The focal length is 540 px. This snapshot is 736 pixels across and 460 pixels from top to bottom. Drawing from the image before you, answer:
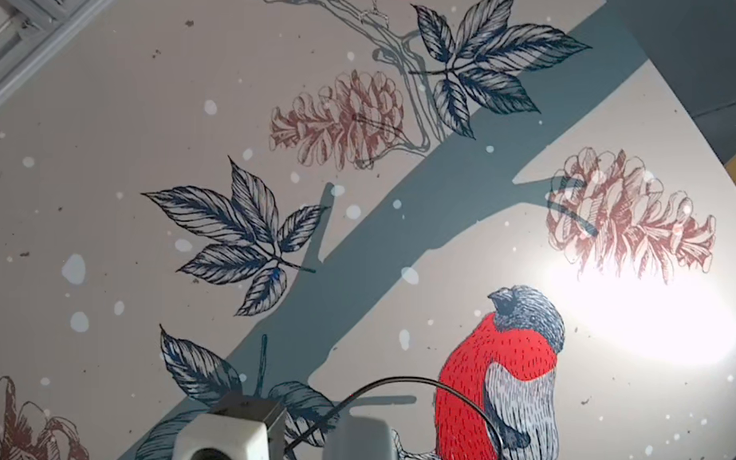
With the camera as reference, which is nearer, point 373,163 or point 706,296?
point 373,163

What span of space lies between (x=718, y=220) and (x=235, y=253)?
2.046 ft

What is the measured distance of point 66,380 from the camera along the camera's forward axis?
656mm

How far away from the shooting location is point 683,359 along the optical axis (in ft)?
2.381

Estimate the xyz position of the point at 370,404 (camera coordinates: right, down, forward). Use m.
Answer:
(0.003, 0.210, 0.679)

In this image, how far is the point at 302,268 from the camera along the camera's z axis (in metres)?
0.672

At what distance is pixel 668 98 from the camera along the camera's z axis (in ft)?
2.285

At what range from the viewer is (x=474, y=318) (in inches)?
27.09

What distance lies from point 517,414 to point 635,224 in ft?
0.907

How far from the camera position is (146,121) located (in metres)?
0.665

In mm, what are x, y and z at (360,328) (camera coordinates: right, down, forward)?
(-10, 118, 677)

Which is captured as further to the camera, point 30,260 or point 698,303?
point 698,303

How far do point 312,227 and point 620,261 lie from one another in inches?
15.71

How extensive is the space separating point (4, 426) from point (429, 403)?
1.764ft

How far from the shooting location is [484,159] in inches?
26.96

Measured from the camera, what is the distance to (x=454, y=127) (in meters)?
0.683

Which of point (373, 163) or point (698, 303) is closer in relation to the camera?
point (373, 163)

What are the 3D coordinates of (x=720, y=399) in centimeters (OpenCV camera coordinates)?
(48.5, 21.9, 73.9)

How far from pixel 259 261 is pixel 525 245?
336 mm

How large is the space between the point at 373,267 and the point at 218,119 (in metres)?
0.257

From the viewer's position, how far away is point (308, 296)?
673 mm
